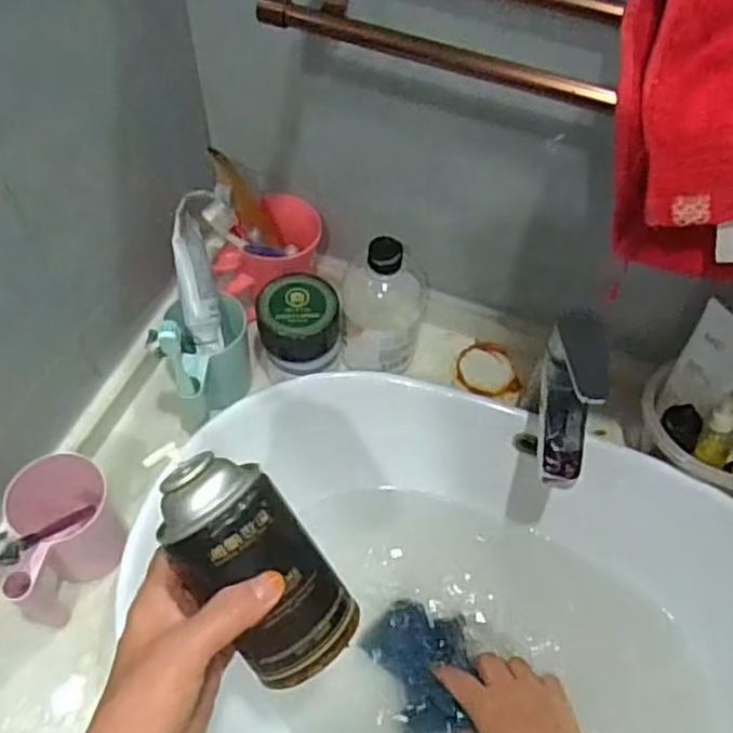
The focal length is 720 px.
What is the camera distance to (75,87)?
1.650ft

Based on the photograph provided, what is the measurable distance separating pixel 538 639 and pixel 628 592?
0.299 ft

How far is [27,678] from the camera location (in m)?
0.579

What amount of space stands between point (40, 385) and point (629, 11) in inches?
19.69

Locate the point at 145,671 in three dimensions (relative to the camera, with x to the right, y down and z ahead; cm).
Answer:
(-9.9, 13.6, 32.3)

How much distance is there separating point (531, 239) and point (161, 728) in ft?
1.625

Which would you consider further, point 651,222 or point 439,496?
point 439,496

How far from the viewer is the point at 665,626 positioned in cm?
63.1

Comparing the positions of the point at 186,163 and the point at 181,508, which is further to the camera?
the point at 186,163

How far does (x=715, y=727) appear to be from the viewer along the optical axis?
1.954 ft

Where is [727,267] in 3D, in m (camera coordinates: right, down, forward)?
(0.216, -0.059, 0.433)

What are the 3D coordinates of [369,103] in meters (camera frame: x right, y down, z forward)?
(0.002, -0.224, 0.616)

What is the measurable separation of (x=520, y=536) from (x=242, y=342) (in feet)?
1.048

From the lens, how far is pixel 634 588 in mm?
648

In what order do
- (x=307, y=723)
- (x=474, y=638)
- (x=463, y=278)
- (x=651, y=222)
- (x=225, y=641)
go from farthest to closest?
(x=463, y=278)
(x=474, y=638)
(x=307, y=723)
(x=651, y=222)
(x=225, y=641)

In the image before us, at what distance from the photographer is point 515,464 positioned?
680 mm

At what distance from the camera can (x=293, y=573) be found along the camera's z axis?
36.2 centimetres

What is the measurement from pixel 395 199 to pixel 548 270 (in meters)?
0.160

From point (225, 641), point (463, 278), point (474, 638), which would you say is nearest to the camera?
point (225, 641)

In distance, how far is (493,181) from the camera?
2.037 ft

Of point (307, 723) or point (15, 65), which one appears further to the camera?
point (307, 723)

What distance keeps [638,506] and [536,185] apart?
300 millimetres

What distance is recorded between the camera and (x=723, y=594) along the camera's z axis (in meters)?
0.608
